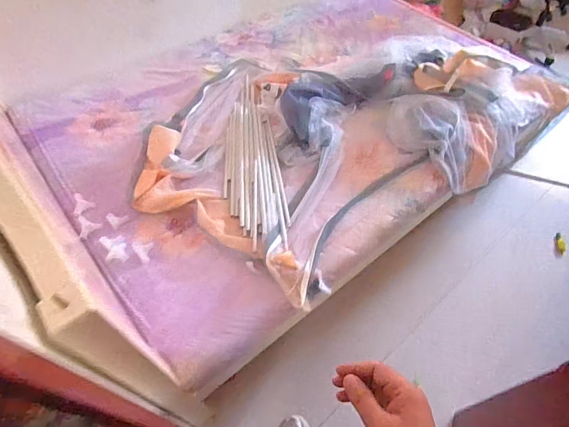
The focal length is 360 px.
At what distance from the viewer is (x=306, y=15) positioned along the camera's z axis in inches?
78.56

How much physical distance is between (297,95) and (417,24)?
1.126 meters

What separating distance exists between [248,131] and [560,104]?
142.3 centimetres

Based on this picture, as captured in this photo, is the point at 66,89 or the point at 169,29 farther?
the point at 169,29

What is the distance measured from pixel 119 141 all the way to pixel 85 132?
168 mm

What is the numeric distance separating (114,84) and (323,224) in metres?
1.129

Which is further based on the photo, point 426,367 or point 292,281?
point 426,367

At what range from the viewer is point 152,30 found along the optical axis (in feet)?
5.394

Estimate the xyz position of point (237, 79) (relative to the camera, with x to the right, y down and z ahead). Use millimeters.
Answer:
(-197, -573, 1584)

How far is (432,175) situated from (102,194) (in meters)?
1.102

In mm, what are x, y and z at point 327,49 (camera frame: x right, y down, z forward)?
(214, -804, 1780)

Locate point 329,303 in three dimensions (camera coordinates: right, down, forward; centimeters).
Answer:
(17.5, 34.5, 138.7)

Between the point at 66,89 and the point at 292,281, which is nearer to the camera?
the point at 292,281

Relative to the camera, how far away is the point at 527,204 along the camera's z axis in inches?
80.68

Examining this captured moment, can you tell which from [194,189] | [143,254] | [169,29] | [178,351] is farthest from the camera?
[169,29]

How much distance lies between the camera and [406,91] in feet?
4.822

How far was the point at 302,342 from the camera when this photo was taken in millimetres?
1374

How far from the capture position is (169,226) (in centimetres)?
112.7

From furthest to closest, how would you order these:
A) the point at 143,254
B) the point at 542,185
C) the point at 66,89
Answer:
1. the point at 542,185
2. the point at 66,89
3. the point at 143,254

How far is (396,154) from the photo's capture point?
1329 millimetres

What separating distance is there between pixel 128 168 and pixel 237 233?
453mm

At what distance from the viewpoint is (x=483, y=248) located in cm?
168.1

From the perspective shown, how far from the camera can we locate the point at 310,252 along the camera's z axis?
1.054 metres
